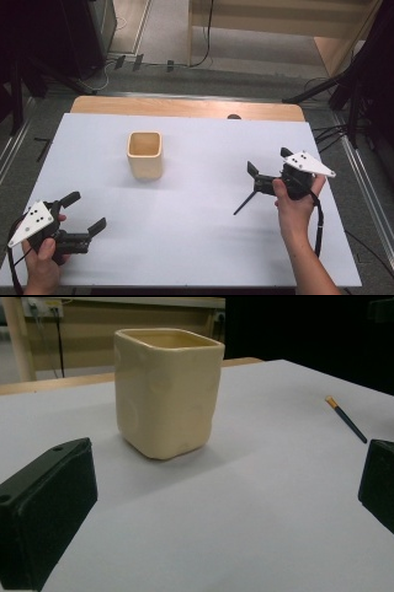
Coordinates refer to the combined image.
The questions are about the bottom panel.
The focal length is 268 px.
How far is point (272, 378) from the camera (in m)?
0.56
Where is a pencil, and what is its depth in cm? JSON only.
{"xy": [346, 420], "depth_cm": 40.9}
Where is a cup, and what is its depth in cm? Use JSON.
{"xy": [166, 392], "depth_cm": 22.5}
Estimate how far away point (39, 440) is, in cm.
28.0
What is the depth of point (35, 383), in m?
0.45
